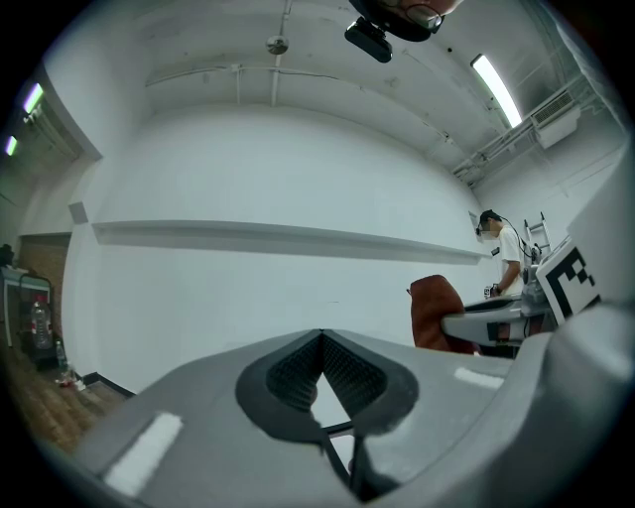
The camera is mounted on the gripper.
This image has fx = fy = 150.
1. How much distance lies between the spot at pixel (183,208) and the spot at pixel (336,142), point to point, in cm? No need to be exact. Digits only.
140
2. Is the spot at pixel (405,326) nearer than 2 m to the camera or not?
yes
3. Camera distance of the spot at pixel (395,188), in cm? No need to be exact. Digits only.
129
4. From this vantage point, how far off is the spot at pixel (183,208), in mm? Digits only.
741
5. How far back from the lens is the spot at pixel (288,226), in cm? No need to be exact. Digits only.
91
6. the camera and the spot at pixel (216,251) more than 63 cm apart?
yes
